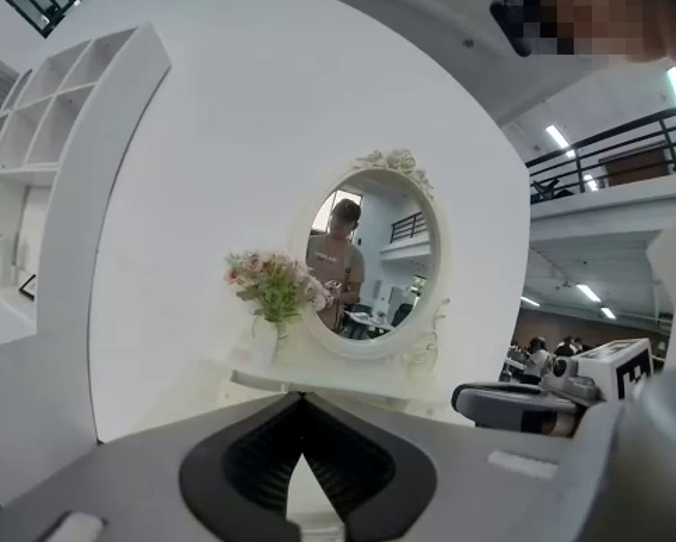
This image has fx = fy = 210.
Using depth, how far is the surface at (270, 174) from the surface at (119, 402) (centimetres)?

I get 107.3 cm.

Using depth, how far is the surface at (262, 332) from the surface at (178, 364) (centimetres)?

I get 39.0 cm.

Using depth, how far is the surface at (266, 216) from the surface at (226, 116) (centimetres)?

I get 42.0 cm.

How far is the surface at (119, 402) from me, looking through this camera (centimetres)?

About 46.8 cm.

